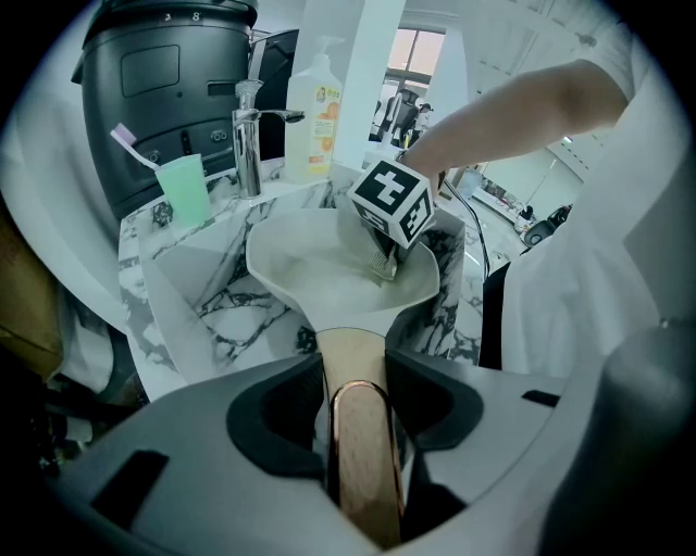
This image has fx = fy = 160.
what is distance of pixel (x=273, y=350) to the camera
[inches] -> Around 9.1 inches
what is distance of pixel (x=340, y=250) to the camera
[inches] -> Around 15.0 inches
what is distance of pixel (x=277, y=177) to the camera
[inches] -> Around 13.1 inches
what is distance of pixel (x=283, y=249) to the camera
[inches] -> Around 12.4 inches
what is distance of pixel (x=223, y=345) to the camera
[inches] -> Around 8.5 inches
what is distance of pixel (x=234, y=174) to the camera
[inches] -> Around 9.5 inches
